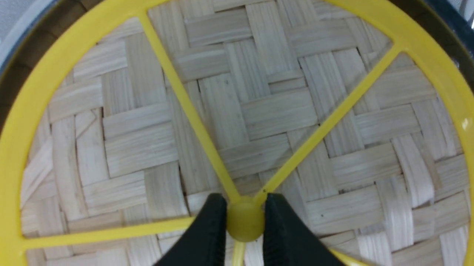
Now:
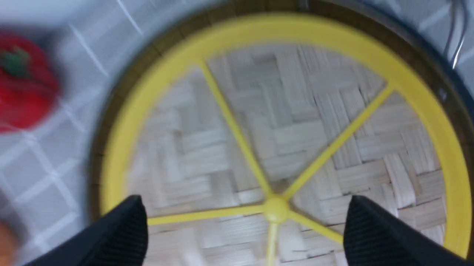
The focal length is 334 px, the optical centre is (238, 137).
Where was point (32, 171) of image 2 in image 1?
out of view
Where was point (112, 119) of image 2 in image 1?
[0, 91]
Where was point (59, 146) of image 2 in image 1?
out of view
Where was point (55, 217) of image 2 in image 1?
out of view
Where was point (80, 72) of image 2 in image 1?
out of view
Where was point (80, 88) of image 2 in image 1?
out of view
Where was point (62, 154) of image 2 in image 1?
out of view
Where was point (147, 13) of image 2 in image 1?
out of view
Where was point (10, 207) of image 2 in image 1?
out of view
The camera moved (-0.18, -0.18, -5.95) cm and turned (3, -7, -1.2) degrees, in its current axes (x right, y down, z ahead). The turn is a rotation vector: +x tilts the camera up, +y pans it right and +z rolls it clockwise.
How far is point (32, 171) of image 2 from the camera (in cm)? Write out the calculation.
Match in image 1: out of view, so can't triangulate
Estimated depth ≈ 29.1 cm
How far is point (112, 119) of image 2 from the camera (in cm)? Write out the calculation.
Match in image 1: (0, 91)
Lens distortion: small
Without the rotation = (0, 91) rotated by (-3, 7, 1.2) degrees = (59, 107)
Shift in x = 59 - 112 = -53 px
Pixels from centre = 59 - 238 = -179 px
Depth = (focal length × move right - pixels from centre × move ahead) / shift = (334 × (-0.18) - (-179) × (-5.95)) / (-53) = (-60.12 - 1065.05) / (-53) = -1125.17 / (-53) = 21.2 cm
